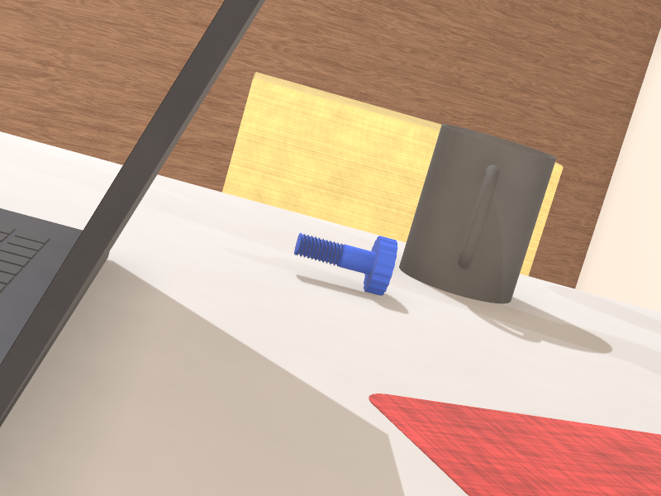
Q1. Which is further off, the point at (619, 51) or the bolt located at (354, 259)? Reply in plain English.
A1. Between the point at (619, 51) and the bolt located at (354, 259), the greater distance from the camera belongs to the point at (619, 51).

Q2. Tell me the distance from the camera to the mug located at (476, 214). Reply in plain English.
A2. The range from the camera to the mug located at (476, 214) is 860 millimeters.

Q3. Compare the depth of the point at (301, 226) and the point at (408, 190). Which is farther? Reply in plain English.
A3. Depth comparison of the point at (301, 226) and the point at (408, 190): the farther is the point at (408, 190).

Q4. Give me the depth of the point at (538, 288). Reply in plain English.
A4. The image puts the point at (538, 288) at a depth of 1034 millimeters.

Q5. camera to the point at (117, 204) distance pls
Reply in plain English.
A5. Seen from the camera, the point at (117, 204) lies at a depth of 354 millimeters.

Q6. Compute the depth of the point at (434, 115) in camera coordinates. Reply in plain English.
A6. The z-distance from the camera to the point at (434, 115) is 4533 millimeters.

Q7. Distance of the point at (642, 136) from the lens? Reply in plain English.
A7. The point at (642, 136) has a depth from the camera of 5016 millimeters.

